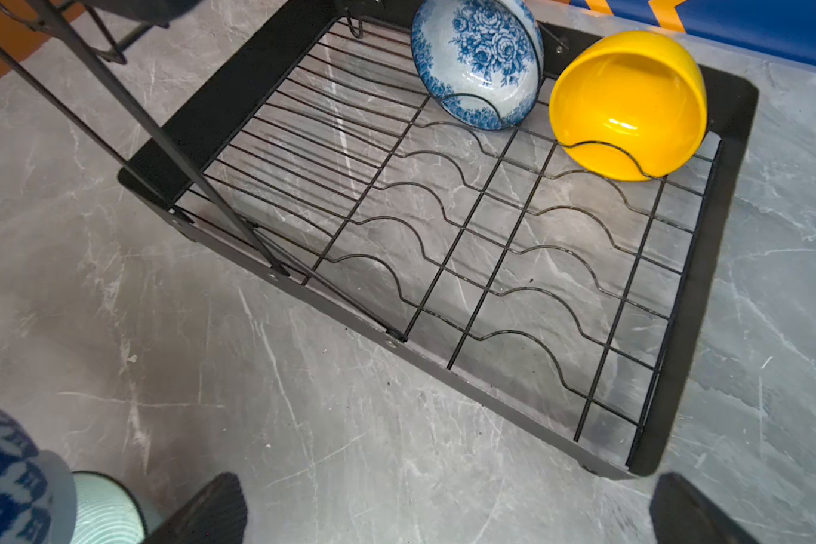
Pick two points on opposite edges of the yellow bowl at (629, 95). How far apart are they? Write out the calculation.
True size ~ 10.8 cm
Edge pixels: (627, 31), (627, 180)
Apparent size = 180 - 31 = 149 px
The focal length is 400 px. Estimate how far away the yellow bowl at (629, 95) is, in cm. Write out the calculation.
Depth = focal length * true size / apparent size = 400 * 10.8 / 149 = 29.0 cm
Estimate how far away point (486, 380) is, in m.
0.289
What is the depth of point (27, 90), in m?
0.464
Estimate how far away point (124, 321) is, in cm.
33.2
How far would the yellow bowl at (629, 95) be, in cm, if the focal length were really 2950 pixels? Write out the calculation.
Depth = focal length * true size / apparent size = 2950 * 10.8 / 149 = 213.8 cm
